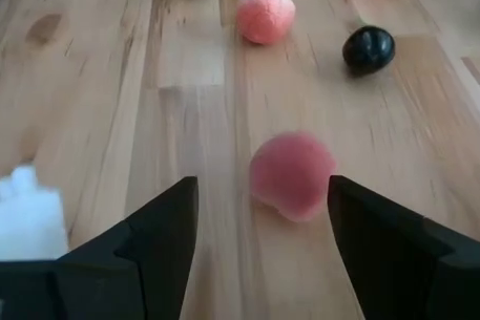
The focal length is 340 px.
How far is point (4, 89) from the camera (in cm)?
17.8
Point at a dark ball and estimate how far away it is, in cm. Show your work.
Location: (370, 43)
Edge pixels: (346, 61), (392, 38)
Span in the image = √((392 − 346)² + (61 − 38)²) = 51 px
True span ≈ 2.5 cm
Depth = focal length × true span ÷ span in the image = 340 × 2.5 ÷ 51 = 16.7 cm
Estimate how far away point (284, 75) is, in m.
0.182
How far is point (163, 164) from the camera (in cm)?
14.9
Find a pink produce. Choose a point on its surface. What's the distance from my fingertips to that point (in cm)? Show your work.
Where the fingertips would meet: at (268, 189), depth ≈ 10.9 cm
Pink produce: at (293, 164), depth ≈ 12.0 cm
Forward = object depth − fingertip depth = 12.0 − 10.9 = 1.1 cm
Right of the fingertips ≈ 1.0 cm
Down from the fingertips ≈ -0.7 cm
Distance = √(forward² + right² + down²) = √(1.1² + 1.0² + (-0.7)²) = 1.6 cm
